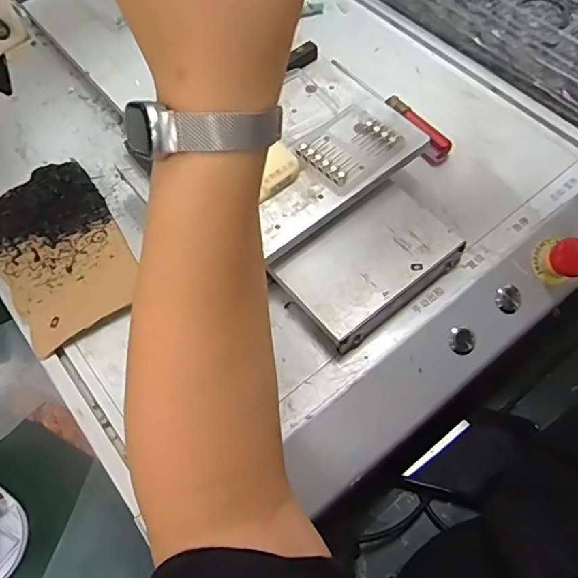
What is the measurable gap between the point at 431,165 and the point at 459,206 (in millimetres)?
48

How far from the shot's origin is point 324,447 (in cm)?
34.7

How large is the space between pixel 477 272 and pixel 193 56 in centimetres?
27.5

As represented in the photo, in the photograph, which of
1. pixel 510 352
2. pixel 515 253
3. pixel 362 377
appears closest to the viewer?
pixel 362 377

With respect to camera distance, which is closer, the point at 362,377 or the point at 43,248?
the point at 362,377

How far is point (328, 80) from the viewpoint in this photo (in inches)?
17.41

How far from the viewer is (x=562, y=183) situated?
42.3cm

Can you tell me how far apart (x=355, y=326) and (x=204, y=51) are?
212mm

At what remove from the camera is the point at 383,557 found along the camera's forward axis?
1.435 feet

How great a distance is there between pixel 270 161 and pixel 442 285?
15.5cm

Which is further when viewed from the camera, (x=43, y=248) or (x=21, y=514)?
(x=21, y=514)

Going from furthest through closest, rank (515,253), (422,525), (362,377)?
(422,525), (515,253), (362,377)

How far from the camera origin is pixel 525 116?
46.0 centimetres

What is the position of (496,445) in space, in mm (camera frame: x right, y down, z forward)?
(177, 133, 449)

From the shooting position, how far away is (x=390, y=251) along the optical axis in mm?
379

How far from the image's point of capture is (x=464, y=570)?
0.288 meters

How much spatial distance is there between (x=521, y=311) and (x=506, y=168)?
12.4cm

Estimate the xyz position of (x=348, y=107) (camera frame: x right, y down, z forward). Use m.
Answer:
(0.048, -0.145, 0.423)

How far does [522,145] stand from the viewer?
0.449m

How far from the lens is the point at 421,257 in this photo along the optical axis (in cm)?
37.5

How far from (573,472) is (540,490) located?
0.021 meters

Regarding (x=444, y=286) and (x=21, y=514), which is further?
(x=21, y=514)

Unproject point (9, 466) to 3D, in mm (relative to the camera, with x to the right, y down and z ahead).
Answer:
(-266, 169, 503)
